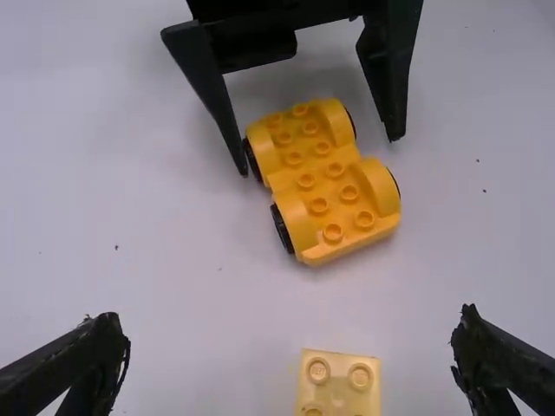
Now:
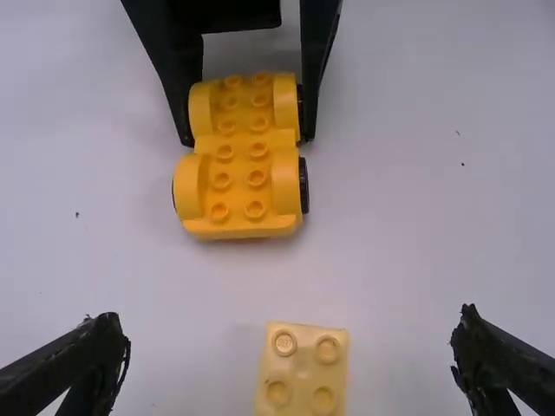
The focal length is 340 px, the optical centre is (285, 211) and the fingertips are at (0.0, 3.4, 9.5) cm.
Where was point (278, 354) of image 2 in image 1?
[313, 381]
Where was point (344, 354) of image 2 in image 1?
[377, 381]
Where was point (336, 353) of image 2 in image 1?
[370, 380]
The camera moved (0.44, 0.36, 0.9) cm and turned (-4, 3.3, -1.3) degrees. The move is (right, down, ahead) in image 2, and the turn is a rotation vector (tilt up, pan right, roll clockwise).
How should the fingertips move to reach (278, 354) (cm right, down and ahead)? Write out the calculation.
Match in image 1: (313, 381)
Lens distortion: small
Without the rotation = (313, 381) rotated by (4, -3.3, 1.3) degrees = (289, 352)
Parallax in x = 289 − 278 = 11 px
Pixels from centre = 289 − 285 = 4 px
Depth = (focal length × move right − pixels from centre × move ahead) / parallax = (340 × 0.44 − 4 × 0.9) / 11 = (149.6 − 3.6) / 11 = 146 / 11 = 13.3 cm
Right of the camera = (x − centre x) × depth / focal length = (278 − 285) × 13.3 / 340 = -0.3 cm
Down from the camera = (y − centre y) × depth / focal length = (354 − 211) × 13.3 / 340 = 5.6 cm
Offset = (right, down, depth) − fingertips = (-0.3, 5.6, 13.3) − (0.0, 3.4, 9.5) = (-0.3, 2.2, 3.8) cm
Between the fingers? no
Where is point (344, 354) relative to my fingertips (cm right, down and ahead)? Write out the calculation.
Match in image 1: (377, 381)
Lens distortion: small
Without the rotation = (377, 381) rotated by (4, -3.3, 1.3) degrees = (350, 352)
Parallax in x = 350 − 344 = 6 px, too small to triangulate
Depth ≈ 12.6 cm
Right of the camera = (x − centre x) × depth / focal length = (344 − 285) × 12.6 / 340 = 2.2 cm
Down from the camera = (y − centre y) × depth / focal length = (354 − 211) × 12.6 / 340 = 5.3 cm
Offset = (right, down, depth) − fingertips = (2.2, 5.3, 12.6) − (0.0, 3.4, 9.5) = (2.2, 1.9, 3.1) cm
Between the fingers? no
